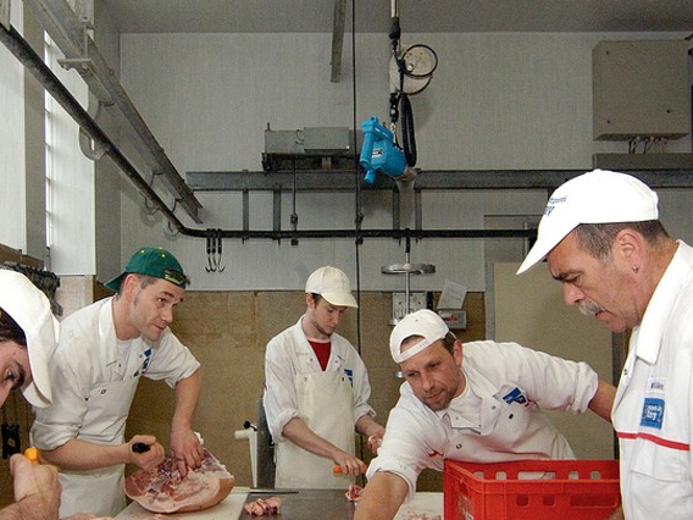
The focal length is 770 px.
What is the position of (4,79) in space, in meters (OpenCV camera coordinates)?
(-2.11, -1.11, 4.66)

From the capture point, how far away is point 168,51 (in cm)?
695

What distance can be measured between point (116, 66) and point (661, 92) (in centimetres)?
463

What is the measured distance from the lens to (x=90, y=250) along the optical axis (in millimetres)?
5662

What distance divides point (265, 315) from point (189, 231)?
0.97 m

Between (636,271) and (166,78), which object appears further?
(166,78)

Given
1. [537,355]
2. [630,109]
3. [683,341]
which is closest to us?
[683,341]

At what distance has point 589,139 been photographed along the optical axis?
709 centimetres

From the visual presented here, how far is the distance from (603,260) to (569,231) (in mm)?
117

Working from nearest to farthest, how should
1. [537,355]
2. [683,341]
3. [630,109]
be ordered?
1. [683,341]
2. [537,355]
3. [630,109]

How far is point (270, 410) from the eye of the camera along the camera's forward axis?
14.9 ft

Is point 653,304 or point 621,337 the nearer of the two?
point 653,304

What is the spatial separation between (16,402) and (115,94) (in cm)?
185

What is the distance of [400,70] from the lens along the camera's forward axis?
521 centimetres

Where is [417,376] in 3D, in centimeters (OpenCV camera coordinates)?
(28, 47, 305)

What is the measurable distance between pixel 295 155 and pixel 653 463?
4482mm

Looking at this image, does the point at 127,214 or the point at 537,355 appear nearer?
the point at 537,355

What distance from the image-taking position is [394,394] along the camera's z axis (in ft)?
21.3

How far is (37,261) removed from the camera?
4722 mm

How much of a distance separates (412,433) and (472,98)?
4662 mm

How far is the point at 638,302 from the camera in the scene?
2.04 metres

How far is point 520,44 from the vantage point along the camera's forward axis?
7.19m

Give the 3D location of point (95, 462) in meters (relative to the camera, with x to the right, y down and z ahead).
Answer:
(-1.06, 0.86, 3.12)
